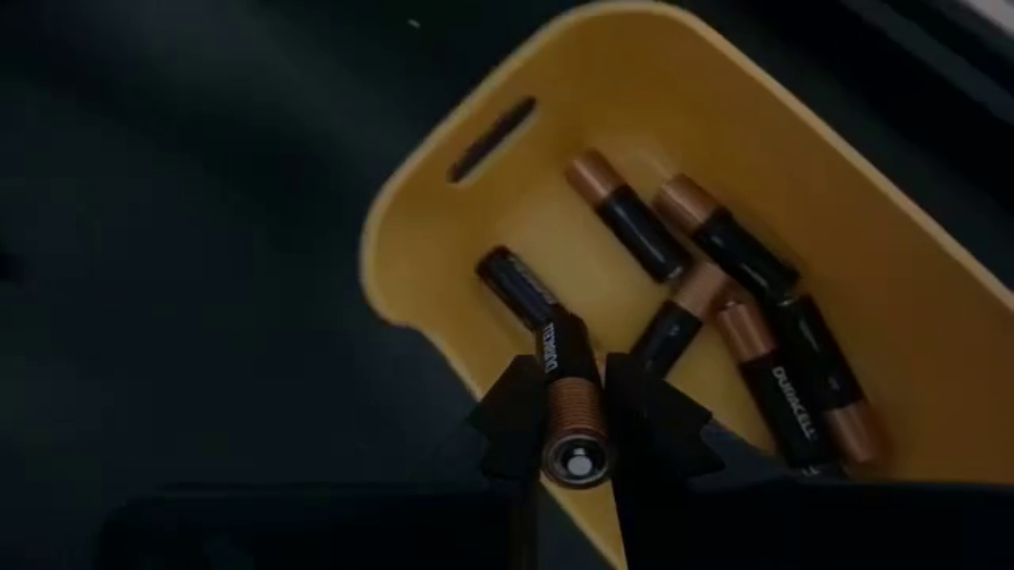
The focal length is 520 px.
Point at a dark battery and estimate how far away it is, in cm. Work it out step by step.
Location: (688, 208)
Opposite edges: (662, 185), (788, 295)
Span in the image = sqrt((788 - 662)^2 + (295 - 185)^2) = 167 px
Physical span: about 5.0 cm
Distance = focal length * physical span / span in the image = 520 * 5.0 / 167 = 15.6 cm
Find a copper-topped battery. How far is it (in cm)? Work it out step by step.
Location: (593, 176)
Opposite edges: (576, 159), (679, 275)
Span in the image = sqrt((679 - 576)^2 + (275 - 159)^2) = 155 px
Physical span: about 5.1 cm
Distance = focal length * physical span / span in the image = 520 * 5.1 / 155 = 17.1 cm
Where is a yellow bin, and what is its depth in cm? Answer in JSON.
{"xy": [642, 86], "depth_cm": 14.6}
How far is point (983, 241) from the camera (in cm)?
15.3
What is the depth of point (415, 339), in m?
0.194
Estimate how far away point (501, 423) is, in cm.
7.3
